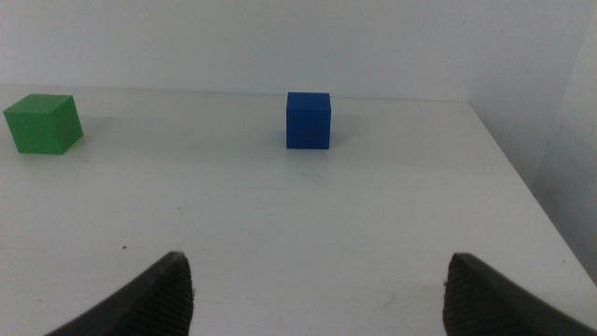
Operator: Suppose a detector swapped the horizontal pixel positions of the blue cube at (x=308, y=119) and the green cube at (x=43, y=122), with x growing rightward. Would the x-value it gives the green cube at (x=43, y=122) be too small or too large?
A: too small B: too large
Robot: B
Operator: If this image were rotated a full 360 degrees, on which side of the green cube at (x=43, y=122) would the blue cube at (x=308, y=119) be, left or right?
A: right B: left
Robot: A
